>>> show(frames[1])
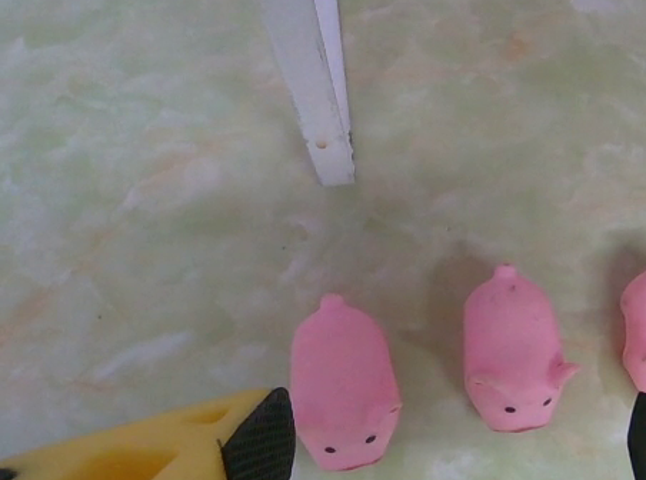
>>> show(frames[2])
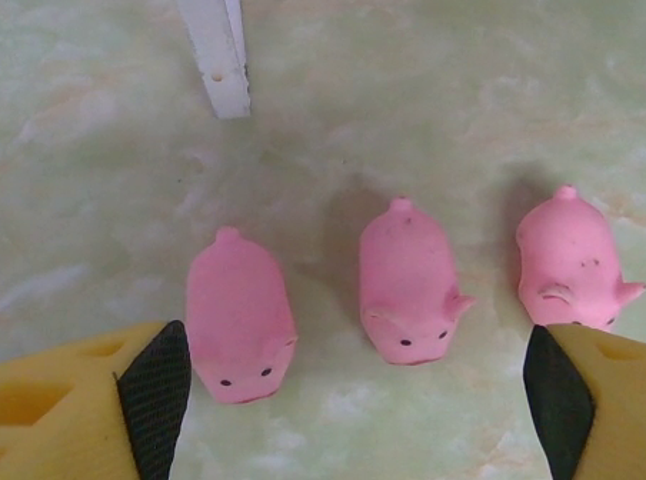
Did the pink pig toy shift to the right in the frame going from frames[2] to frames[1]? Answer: Yes.
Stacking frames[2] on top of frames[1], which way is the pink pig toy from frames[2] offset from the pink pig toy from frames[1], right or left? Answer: Left.
